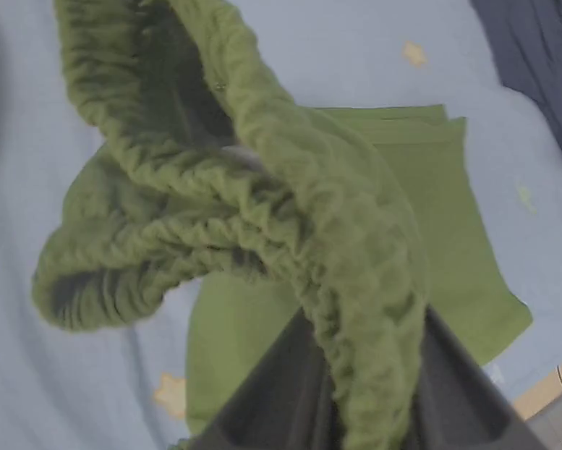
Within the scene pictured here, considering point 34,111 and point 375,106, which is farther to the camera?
point 375,106

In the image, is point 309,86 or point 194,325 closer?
point 194,325

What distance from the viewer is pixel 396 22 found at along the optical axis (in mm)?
399

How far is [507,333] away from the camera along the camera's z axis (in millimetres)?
357

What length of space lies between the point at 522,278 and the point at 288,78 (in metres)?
0.365

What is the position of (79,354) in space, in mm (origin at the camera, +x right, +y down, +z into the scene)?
(-160, 109, 293)

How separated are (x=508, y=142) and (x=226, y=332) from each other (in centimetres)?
40.4

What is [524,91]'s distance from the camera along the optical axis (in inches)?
17.33

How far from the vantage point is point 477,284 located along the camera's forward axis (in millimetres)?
367

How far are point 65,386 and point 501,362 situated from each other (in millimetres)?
424

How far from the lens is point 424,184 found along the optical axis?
37.5cm

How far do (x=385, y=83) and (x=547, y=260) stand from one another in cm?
31.7

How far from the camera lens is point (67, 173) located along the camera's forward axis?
0.301 meters

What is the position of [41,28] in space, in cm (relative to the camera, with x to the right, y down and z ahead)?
(-23.6, -16.3, 29.7)

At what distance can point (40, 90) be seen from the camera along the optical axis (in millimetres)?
297

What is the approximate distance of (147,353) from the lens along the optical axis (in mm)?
307

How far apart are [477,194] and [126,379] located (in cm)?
39.7

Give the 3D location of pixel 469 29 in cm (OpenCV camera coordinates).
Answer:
(26.7, -27.0, 43.4)

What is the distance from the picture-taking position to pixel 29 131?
11.56 inches

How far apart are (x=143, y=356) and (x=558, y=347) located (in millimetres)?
471
